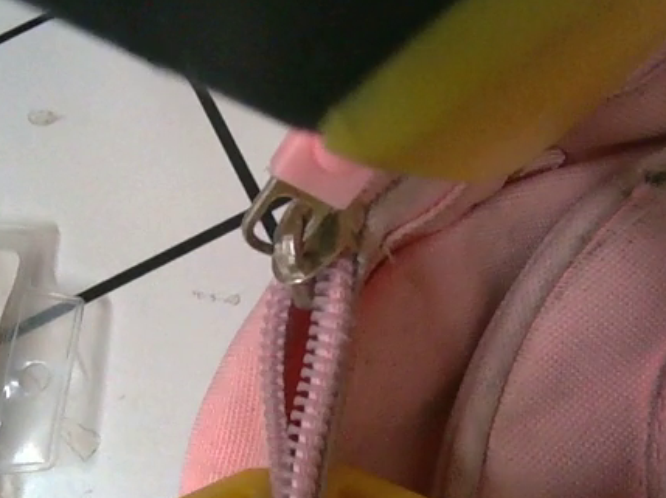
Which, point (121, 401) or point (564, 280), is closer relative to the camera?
point (564, 280)

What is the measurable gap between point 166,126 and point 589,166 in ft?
0.40

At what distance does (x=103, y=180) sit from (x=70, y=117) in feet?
0.09

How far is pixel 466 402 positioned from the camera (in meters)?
0.10

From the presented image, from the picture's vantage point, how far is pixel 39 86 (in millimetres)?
191

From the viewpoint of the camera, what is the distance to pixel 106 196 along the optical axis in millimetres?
176

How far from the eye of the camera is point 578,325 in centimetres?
9.7

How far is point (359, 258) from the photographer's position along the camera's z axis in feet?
0.25

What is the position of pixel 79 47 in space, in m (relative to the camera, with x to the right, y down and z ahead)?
(-0.082, -0.066, 0.195)

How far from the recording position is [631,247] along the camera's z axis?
99 millimetres

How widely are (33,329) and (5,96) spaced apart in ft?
0.26

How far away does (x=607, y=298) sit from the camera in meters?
0.10

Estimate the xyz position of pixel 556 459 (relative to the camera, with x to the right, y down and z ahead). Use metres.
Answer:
(0.033, 0.032, 0.093)

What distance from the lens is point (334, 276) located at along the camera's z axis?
0.241 ft

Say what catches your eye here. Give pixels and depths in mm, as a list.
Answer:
- metal slider (301, 228): 72 mm
- pink zipper tape (301, 407): 75 mm
- pencil case (558, 345): 96 mm

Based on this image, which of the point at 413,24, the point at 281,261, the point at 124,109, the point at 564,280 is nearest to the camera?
the point at 413,24

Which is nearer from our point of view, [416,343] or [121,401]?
[416,343]

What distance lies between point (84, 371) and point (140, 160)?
0.06m
